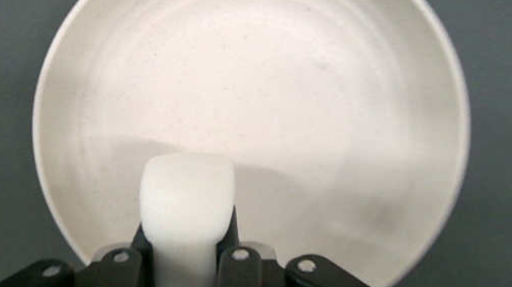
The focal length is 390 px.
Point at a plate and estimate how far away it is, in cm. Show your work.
Pixel: (261, 43)
Edge pixels: (39, 78), (468, 119)
Span in the image = √((468 - 39)² + (119 - 78)²) = 431 px
Real span ≈ 19.8 cm
Distance from the camera = focal length · real span / span in the image = 390 · 19.8 / 431 = 17.9 cm
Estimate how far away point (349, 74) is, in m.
0.197
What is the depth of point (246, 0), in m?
0.193
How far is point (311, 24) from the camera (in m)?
0.194
